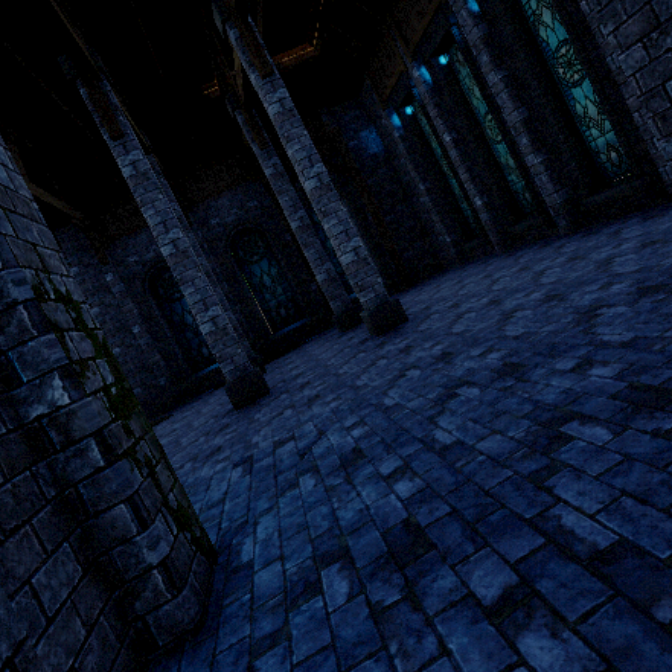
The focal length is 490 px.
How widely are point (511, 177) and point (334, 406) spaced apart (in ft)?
29.8

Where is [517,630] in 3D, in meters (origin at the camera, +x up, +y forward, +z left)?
(-0.96, 1.68, -0.60)

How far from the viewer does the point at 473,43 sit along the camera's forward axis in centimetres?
1008

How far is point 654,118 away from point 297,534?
13.4 ft

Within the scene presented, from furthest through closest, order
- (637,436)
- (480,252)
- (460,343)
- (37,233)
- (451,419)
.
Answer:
(480,252), (460,343), (451,419), (37,233), (637,436)

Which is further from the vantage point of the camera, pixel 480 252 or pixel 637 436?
pixel 480 252

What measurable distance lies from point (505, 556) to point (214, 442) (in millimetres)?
5937

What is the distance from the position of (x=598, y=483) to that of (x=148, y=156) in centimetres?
1337

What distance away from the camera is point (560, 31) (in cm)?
854

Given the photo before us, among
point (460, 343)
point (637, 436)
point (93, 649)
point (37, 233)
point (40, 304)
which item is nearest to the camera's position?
point (93, 649)

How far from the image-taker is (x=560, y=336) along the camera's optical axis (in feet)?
14.1

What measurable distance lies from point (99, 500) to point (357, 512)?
1.42 m

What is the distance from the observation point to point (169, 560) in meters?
2.63

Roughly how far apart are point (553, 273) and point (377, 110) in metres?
11.7

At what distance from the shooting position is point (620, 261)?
5.80 metres

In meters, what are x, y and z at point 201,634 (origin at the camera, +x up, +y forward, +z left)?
(-1.50, 2.60, 0.68)

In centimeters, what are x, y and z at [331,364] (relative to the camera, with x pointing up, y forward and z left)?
(-50, 906, 8)

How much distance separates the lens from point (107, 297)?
16207 mm

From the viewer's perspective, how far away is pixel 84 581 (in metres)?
2.35

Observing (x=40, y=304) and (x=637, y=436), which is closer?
(x=637, y=436)

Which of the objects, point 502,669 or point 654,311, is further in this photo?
point 654,311

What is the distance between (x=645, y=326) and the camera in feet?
11.6

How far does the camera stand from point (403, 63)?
13.0 m
